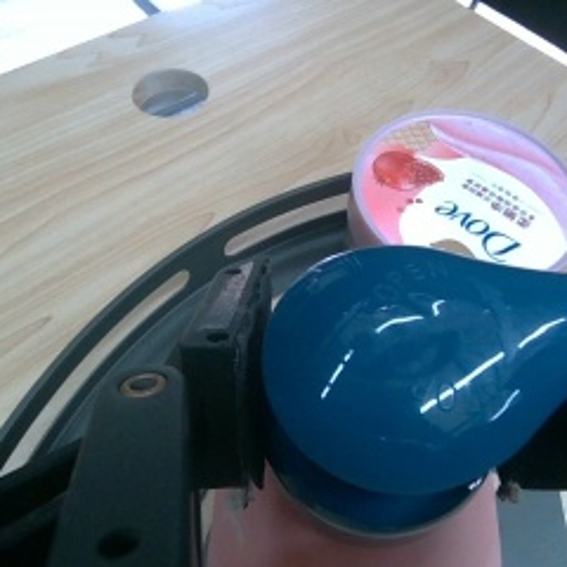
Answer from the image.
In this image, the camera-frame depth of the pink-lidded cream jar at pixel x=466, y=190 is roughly 20.9 cm.
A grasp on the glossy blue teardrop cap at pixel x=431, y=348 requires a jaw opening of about 4.6 cm.
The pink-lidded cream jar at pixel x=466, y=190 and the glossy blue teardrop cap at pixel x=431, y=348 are 15.0 cm apart.
